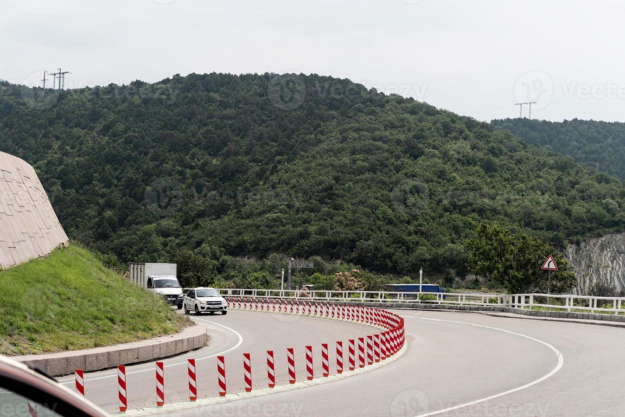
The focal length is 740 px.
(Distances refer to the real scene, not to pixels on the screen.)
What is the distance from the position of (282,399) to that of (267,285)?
216ft

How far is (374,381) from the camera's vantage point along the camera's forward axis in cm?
1462

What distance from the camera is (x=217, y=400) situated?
12.0 metres

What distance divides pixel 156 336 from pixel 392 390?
32.1ft

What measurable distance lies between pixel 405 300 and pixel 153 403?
1560 inches

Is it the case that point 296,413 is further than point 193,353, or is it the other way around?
point 193,353

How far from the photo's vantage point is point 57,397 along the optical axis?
2.61 m

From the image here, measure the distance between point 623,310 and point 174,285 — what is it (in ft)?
93.4

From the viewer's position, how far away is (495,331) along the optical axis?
27602 mm

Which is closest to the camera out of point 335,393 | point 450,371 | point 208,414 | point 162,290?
point 208,414

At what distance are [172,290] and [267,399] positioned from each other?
35963 millimetres

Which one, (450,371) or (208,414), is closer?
(208,414)

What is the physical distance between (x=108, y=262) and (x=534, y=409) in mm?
57265

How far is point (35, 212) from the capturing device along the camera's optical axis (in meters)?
27.1

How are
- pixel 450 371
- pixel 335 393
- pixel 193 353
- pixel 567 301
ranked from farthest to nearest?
pixel 567 301 → pixel 193 353 → pixel 450 371 → pixel 335 393

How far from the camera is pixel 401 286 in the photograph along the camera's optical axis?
2750 inches

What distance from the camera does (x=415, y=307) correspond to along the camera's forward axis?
4733cm

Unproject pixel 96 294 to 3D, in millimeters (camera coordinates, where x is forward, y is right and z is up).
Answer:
(21980, -6432, -2558)

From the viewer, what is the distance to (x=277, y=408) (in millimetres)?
11345

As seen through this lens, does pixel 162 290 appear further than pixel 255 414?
Yes

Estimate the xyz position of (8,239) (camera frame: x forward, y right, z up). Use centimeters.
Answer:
(2232, -919, -93)

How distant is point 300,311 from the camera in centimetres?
4524

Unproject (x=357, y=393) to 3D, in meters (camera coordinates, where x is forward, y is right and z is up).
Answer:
(12.97, 0.80, -3.26)
